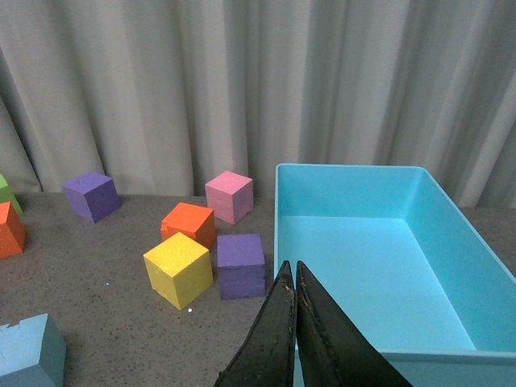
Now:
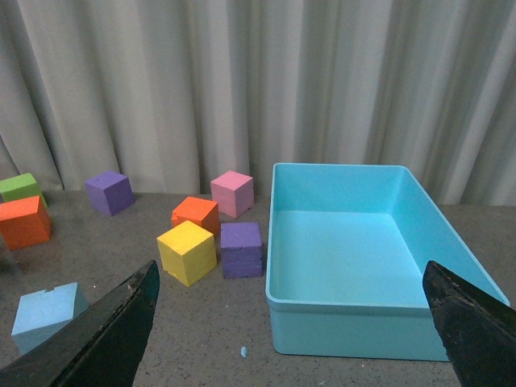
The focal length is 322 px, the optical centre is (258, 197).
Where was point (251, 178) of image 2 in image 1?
[250, 180]
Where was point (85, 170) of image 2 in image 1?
[64, 171]
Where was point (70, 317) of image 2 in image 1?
[36, 361]
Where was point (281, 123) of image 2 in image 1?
[284, 118]
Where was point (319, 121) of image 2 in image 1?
[325, 115]
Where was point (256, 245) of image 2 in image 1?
[259, 263]
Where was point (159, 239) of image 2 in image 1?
[146, 256]
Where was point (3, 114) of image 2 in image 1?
out of view
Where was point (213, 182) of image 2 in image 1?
[208, 185]
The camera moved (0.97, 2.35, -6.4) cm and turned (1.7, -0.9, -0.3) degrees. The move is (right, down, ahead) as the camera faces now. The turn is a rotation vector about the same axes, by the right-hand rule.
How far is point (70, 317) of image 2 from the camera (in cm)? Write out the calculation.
Same point in image 1: (36, 361)
Lens distortion: small
With the camera's turn undone = (36, 361) rotated by (-1.7, 0.9, 0.3) degrees = (39, 370)
Shift in y = 370 - 317 = 53 px
Pixels from centre = 370 - 197 = 173 px
Depth = (focal length × move down - pixels from centre × move ahead) / shift = (322 × 2.35 - 173 × (-6.4)) / 53 = (756.7 - (-1107.2)) / 53 = 1863.9 / 53 = 35.2 cm
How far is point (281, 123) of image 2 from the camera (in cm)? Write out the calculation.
Same point in image 1: (284, 118)
Lens distortion: small
With the camera's turn undone = (284, 118) rotated by (-1.7, 0.9, 0.3) degrees = (289, 128)
Shift in x = 289 - 281 = 8 px, too small to triangulate
Estimated depth ≈ 64.8 cm
